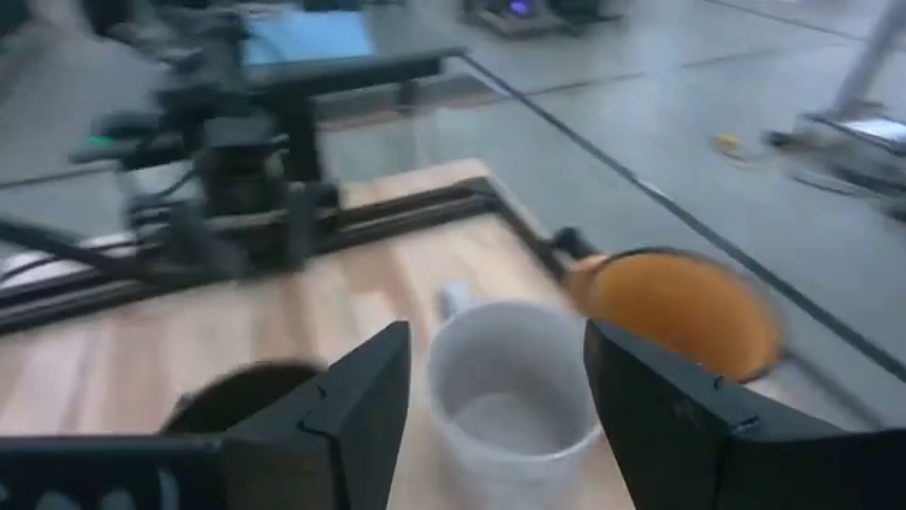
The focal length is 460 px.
the grey mug at (511, 397) left-right relation to gripper: right
